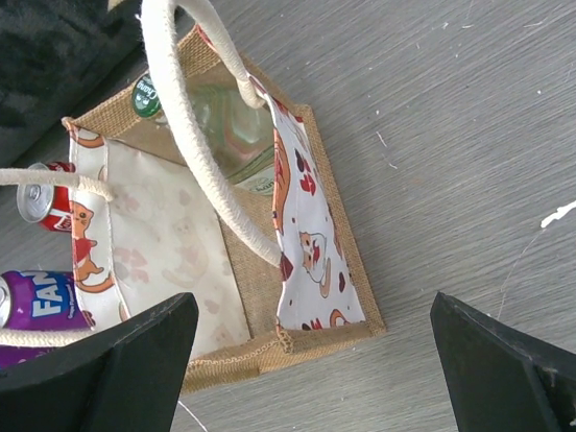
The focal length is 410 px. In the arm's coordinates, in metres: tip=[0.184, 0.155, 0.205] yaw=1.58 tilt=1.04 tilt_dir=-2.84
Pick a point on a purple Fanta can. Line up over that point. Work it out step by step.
Purple Fanta can: at (28, 300)
Where the gripper would land: (426, 300)
Error right in the image ≈ -0.348 m
Error up in the image ≈ 0.000 m
Image right, in the arm's axes = (cos(yaw), sin(yaw)) = (cos(1.58), sin(1.58)) = (-0.009, 1.000)
Image up, in the arm's axes = (-sin(yaw), cos(yaw)) = (-1.000, -0.009)
Move = error right × image right + error up × image up = -0.348 × (-0.009, 1.000) + 0.000 × (-1.000, -0.009) = (0.003, -0.348) m
New position = tip + move = (0.184, 0.155) + (0.003, -0.348) = (0.187, -0.193) m
Distance to move = √(0.003² + (-0.348)²) = 0.348 m
Lined up before moving (within 0.02 m)? 0.348 ≥ 0.02, so no
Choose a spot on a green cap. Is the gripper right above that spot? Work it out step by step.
Green cap: at (144, 96)
Where the gripper would land: (426, 300)
Error right in the image ≈ -0.122 m
Error up in the image ≈ 0.118 m
Image right, in the arm's axes = (cos(yaw), sin(yaw)) = (cos(1.58), sin(1.58)) = (-0.009, 1.000)
Image up, in the arm's axes = (-sin(yaw), cos(yaw)) = (-1.000, -0.009)
Move = error right × image right + error up × image up = -0.122 × (-0.009, 1.000) + 0.118 × (-1.000, -0.009) = (-0.117, -0.123) m
New position = tip + move = (0.184, 0.155) + (-0.117, -0.123) = (0.067, 0.032) m
Distance to move = √((-0.117)² + (-0.123)²) = 0.170 m
Lined up (within 0.02 m)? 0.170 ≥ 0.02, so no
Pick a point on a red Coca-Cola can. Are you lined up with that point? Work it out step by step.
Red Coca-Cola can: at (43, 204)
Where the gripper would land: (426, 300)
Error right in the image ≈ -0.311 m
Error up in the image ≈ 0.086 m
Image right, in the arm's axes = (cos(yaw), sin(yaw)) = (cos(1.58), sin(1.58)) = (-0.009, 1.000)
Image up, in the arm's axes = (-sin(yaw), cos(yaw)) = (-1.000, -0.009)
Move = error right × image right + error up × image up = -0.311 × (-0.009, 1.000) + 0.086 × (-1.000, -0.009) = (-0.083, -0.312) m
New position = tip + move = (0.184, 0.155) + (-0.083, -0.312) = (0.101, -0.157) m
Distance to move = √((-0.083)² + (-0.312)²) = 0.323 m
Lined up (within 0.02 m)? 0.323 ≥ 0.02, so no
